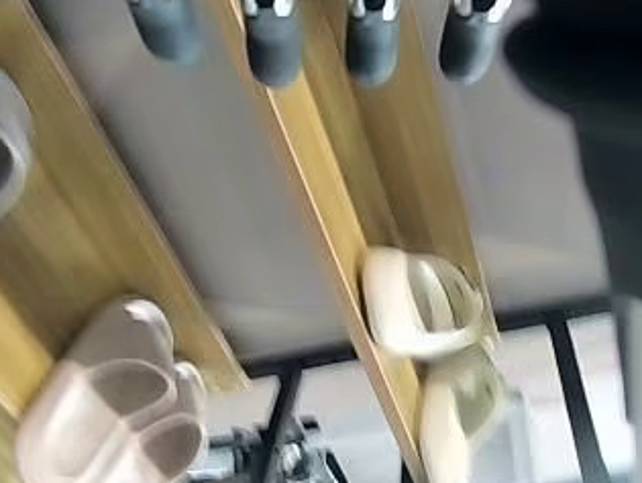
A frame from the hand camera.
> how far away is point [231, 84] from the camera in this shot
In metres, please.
About 0.774 metres from the camera.
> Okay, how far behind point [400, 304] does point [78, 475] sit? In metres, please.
Point [78, 475] is 0.113 metres farther back.
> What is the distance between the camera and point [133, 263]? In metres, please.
It's about 0.833 metres away.
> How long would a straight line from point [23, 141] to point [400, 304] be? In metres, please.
Close to 0.418 metres.
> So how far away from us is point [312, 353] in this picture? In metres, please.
Estimated at 1.008 metres.
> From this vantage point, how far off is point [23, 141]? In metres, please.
0.671 metres.
